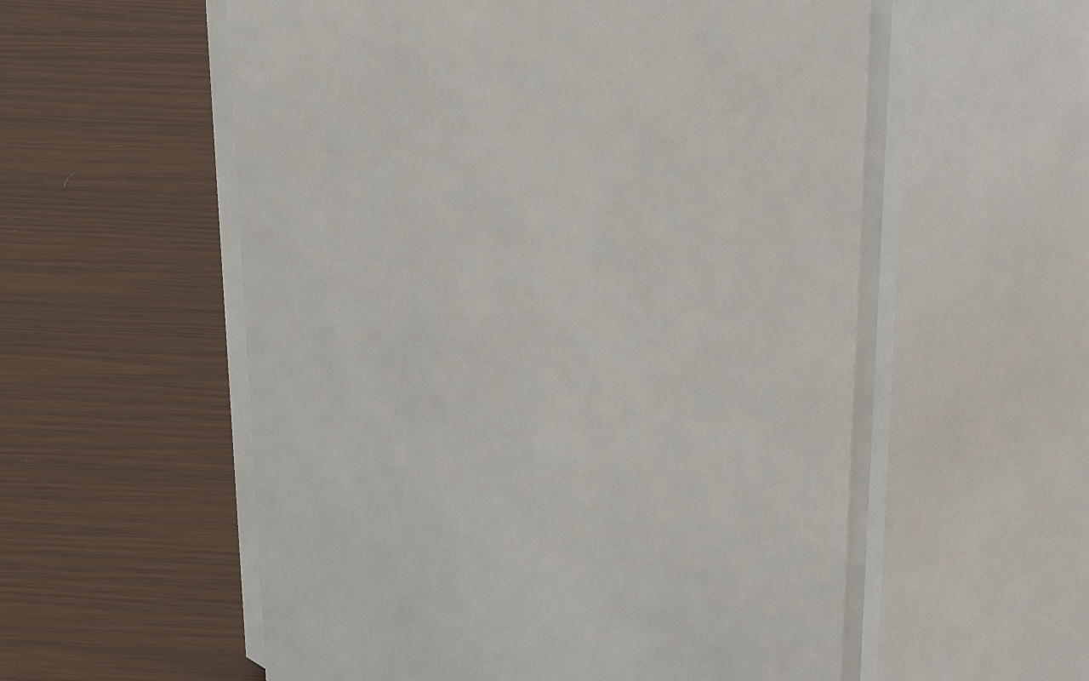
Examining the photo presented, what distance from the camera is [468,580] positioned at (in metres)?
0.572

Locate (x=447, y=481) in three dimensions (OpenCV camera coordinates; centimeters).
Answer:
(-1.8, 2.6, 56.7)

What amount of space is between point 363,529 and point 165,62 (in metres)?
0.393

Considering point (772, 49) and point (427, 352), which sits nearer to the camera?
point (772, 49)

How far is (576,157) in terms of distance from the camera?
510 millimetres

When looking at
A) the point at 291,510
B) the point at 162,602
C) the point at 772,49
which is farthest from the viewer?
the point at 162,602

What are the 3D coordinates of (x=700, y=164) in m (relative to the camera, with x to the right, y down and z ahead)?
(0.025, -0.028, 0.489)

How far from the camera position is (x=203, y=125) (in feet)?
2.992

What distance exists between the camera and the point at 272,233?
582mm

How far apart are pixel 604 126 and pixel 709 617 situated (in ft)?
0.285

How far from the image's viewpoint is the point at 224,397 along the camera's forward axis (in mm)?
761

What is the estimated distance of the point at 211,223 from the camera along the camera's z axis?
0.851m

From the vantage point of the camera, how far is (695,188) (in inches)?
19.34

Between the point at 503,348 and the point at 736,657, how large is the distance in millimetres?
69

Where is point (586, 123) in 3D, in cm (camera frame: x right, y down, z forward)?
(0.7, -3.6, 50.5)

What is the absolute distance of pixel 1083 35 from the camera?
1.596 ft

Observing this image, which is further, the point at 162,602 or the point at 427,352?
the point at 162,602

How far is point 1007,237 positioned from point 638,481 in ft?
0.260

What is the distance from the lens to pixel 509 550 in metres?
0.560

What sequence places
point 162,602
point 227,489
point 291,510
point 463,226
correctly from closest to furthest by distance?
point 463,226
point 291,510
point 162,602
point 227,489

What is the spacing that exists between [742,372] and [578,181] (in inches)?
1.71

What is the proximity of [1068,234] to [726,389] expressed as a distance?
0.201ft

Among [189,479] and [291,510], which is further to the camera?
[189,479]
